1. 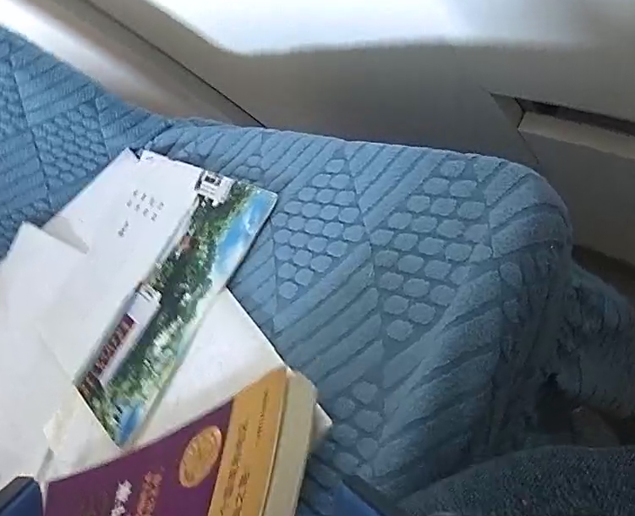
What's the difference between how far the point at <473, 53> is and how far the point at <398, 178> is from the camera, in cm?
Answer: 7.7 centimetres, approximately.
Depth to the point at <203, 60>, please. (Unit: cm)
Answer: Close to 59.7 centimetres.
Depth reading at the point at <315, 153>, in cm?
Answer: About 34.3 centimetres from the camera.
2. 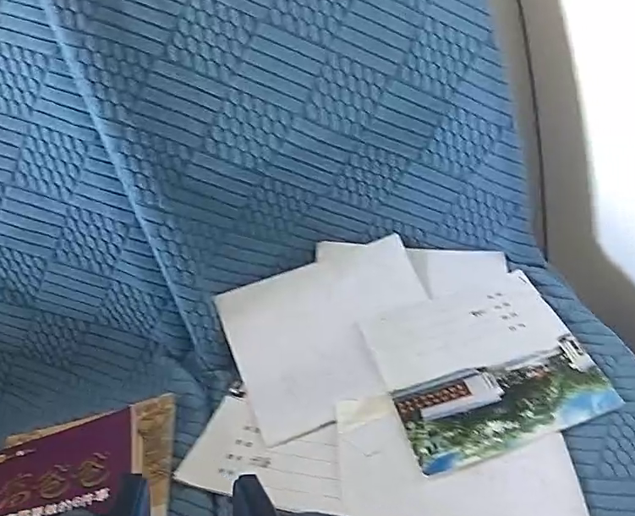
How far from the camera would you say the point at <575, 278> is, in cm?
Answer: Roughly 71.8 centimetres from the viewpoint.
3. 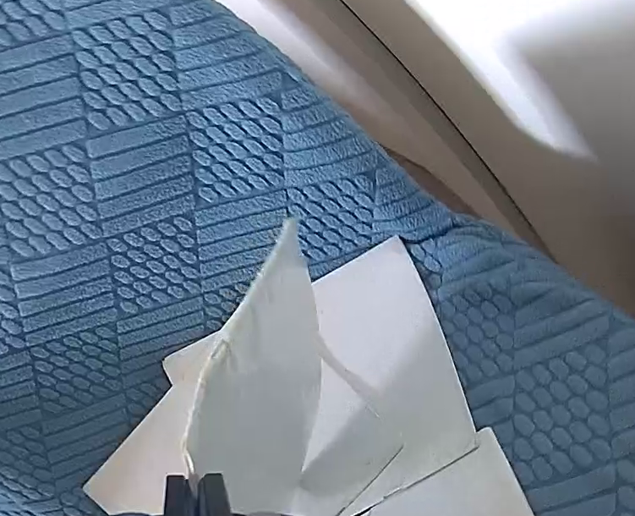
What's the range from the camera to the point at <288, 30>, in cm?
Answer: 50.3 centimetres or so.
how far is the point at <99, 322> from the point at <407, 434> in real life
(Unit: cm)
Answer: About 21.1 centimetres, straight-line.
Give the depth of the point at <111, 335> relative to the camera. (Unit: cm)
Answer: Approximately 40.1 centimetres.
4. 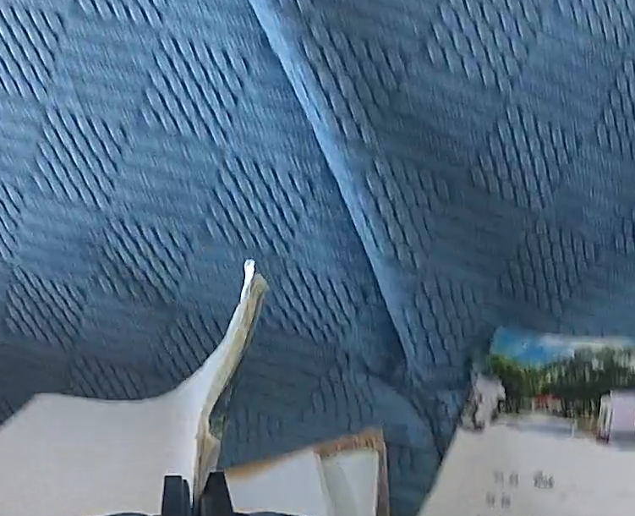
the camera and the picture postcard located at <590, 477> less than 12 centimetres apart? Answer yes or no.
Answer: no
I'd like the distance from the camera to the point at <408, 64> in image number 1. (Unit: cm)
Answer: Looks like 42.4 centimetres.
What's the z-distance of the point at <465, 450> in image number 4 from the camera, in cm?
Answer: Looks like 35.4 centimetres.
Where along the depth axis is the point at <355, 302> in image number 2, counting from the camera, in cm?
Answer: Close to 58.4 centimetres.
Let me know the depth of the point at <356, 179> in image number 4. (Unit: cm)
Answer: 35.7 centimetres from the camera.
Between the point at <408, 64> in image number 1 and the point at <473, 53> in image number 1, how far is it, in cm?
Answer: Close to 6.6 centimetres.
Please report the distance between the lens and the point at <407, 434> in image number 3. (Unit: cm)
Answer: It's about 31.8 centimetres away.
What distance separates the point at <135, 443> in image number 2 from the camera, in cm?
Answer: The depth is 48.0 centimetres.
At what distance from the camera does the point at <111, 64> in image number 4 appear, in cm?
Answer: About 37.0 centimetres from the camera.
